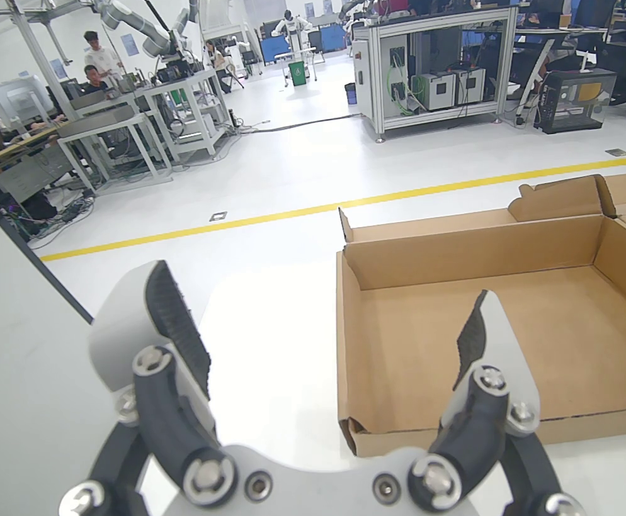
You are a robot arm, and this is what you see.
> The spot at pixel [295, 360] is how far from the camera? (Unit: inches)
13.2
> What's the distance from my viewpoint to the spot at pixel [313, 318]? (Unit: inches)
15.1
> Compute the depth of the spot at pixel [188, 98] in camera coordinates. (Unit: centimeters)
321.4
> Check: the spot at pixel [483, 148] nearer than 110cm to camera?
No
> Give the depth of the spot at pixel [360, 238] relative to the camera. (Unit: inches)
23.5
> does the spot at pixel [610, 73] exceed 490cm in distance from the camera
No
